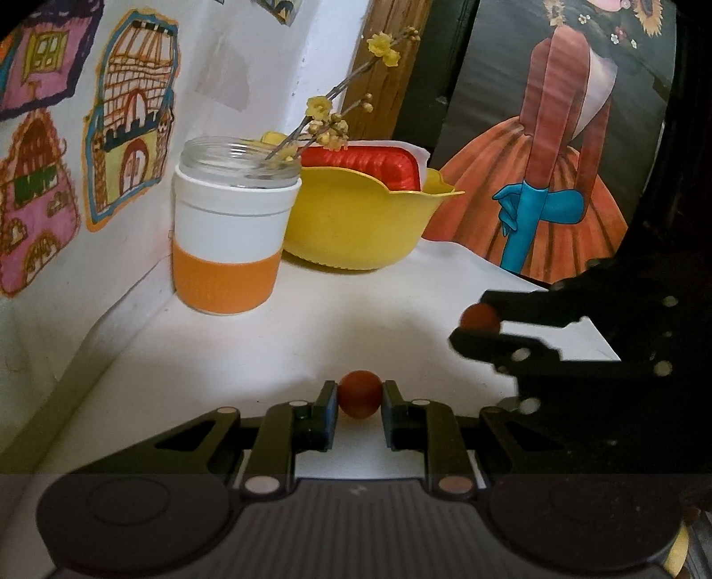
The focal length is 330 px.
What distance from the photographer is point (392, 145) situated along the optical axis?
0.260 metres

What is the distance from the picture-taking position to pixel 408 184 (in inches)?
10.59

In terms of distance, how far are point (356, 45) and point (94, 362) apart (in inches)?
17.72

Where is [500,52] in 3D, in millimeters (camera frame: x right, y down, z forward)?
(287, -518, 470)

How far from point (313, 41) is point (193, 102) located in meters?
0.279

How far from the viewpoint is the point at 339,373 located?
0.658ft

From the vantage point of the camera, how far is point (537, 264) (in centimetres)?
73.4

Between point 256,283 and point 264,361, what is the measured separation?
54 mm

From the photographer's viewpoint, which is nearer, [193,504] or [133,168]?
[193,504]

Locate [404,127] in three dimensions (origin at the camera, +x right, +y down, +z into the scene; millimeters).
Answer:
(90, -358, 575)

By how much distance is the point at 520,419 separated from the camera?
0.089 m

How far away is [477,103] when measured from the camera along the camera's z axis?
538mm

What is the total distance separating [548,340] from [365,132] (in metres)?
0.344

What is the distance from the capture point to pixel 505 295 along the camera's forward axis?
0.561 ft

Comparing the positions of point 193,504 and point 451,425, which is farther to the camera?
point 451,425

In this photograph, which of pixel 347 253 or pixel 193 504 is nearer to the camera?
pixel 193 504

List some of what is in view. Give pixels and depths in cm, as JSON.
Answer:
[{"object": "orange-and-white jar", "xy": [231, 240], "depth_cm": 18.0}, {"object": "yellow bowl", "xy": [356, 231], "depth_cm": 25.9}]

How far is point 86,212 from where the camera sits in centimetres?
9.8
